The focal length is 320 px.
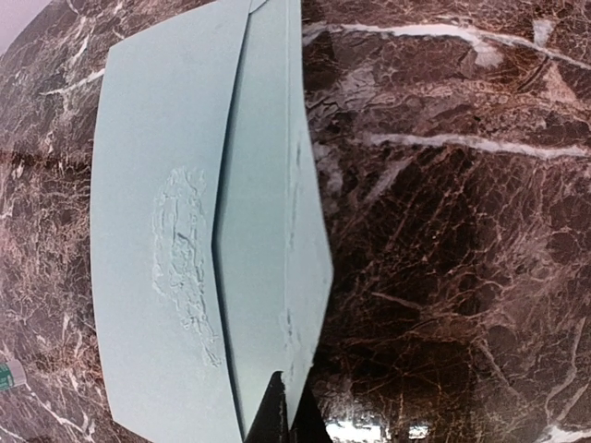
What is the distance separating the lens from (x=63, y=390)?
16.8cm

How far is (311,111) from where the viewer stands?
0.105 m

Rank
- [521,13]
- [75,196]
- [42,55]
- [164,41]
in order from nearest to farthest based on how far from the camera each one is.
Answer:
[521,13]
[164,41]
[75,196]
[42,55]

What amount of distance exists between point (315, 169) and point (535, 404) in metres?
0.118

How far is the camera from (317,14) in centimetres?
10.4

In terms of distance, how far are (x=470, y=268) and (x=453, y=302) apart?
1.2 centimetres

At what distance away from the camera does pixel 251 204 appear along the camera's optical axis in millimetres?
112

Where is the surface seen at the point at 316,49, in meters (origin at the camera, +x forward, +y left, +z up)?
(0.104, -0.011, 0.063)

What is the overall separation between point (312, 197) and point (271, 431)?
0.072 metres

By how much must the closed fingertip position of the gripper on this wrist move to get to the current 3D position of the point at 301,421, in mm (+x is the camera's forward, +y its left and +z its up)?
(-29, -3, 5)

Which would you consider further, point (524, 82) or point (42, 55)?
point (42, 55)

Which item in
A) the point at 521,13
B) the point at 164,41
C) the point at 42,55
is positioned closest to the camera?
the point at 521,13

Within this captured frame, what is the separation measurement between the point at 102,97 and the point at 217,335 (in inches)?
5.47

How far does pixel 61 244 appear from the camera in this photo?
159 mm

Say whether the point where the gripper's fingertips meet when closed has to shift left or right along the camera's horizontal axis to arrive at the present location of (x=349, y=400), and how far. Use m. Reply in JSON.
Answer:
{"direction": "right", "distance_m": 0.022}

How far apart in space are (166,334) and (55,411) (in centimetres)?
17.7

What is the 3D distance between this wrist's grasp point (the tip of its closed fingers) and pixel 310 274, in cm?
3.7

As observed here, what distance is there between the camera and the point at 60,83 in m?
0.166

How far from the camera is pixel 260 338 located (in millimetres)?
112

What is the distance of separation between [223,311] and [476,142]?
0.108 m

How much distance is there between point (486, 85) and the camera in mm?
84

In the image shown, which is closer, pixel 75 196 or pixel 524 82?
pixel 524 82

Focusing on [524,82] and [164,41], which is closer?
[524,82]

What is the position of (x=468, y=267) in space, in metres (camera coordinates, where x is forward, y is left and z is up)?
(0.087, -0.057, -0.014)

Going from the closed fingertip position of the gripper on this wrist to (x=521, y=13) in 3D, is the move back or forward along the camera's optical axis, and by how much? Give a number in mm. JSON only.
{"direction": "back", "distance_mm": 17}

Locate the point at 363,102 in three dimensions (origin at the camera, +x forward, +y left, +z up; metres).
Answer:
(0.099, -0.026, 0.040)

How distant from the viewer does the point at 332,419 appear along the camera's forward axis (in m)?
0.102
